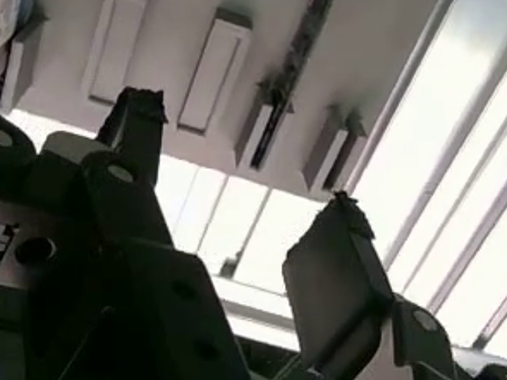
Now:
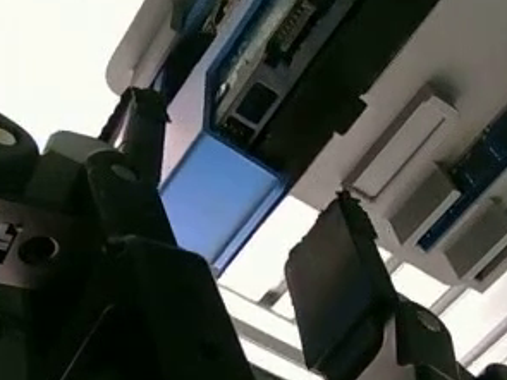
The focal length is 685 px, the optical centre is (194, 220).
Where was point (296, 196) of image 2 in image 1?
hidden
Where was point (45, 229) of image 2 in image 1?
on the gripper
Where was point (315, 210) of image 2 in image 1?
[167, 155]
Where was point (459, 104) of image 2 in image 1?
[256, 21]
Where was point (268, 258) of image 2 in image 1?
hidden
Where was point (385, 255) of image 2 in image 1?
[251, 184]
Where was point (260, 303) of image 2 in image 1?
hidden
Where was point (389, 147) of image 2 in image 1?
[200, 77]
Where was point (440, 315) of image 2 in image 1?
hidden
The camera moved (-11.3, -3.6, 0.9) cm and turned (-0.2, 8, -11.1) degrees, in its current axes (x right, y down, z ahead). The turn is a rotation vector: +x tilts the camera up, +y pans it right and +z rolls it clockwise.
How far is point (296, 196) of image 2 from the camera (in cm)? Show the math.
Match in image 1: hidden, so can't triangulate
Estimated depth ~ 32.1 cm
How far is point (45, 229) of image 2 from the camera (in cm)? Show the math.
Match in image 1: it moves with the camera, so can't triangulate
Estimated depth ~ 10.1 cm
